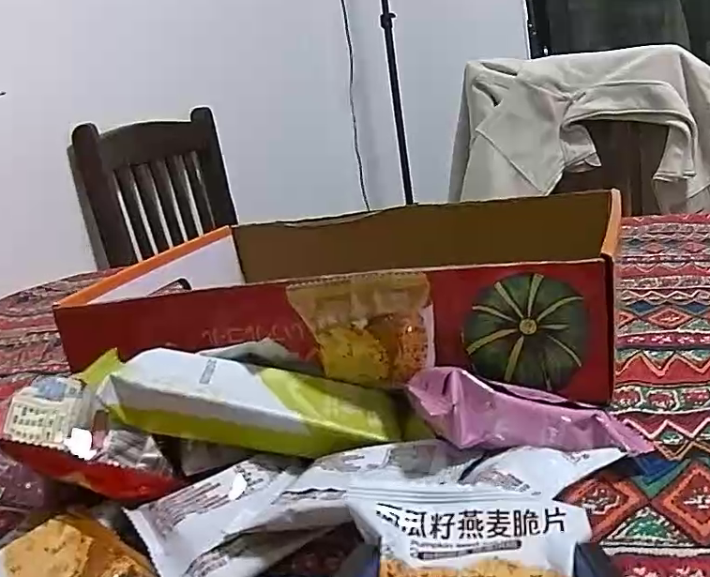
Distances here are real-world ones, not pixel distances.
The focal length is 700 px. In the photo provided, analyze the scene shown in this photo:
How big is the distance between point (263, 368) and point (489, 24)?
1855 millimetres

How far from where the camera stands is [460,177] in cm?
135.4

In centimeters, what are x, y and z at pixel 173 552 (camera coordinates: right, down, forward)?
(-6.8, 9.1, 23.2)

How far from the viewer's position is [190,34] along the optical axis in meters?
1.40

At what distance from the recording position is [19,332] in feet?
2.38

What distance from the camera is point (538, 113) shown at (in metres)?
1.25

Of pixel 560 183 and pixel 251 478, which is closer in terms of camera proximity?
pixel 251 478

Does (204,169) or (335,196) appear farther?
(335,196)

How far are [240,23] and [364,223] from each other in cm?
119.5

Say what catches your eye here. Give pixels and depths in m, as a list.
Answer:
- box (535, 321): 0.304 m

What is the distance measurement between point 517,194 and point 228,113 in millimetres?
668

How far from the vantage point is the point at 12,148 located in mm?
967

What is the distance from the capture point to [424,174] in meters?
2.02

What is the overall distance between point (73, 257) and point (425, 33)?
1.27 metres

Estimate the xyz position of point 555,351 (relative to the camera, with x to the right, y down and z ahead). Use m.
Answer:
(0.090, 0.028, 0.305)

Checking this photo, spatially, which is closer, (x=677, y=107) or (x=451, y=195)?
(x=677, y=107)

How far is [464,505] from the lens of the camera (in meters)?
0.15

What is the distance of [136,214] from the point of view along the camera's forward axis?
3.889 ft
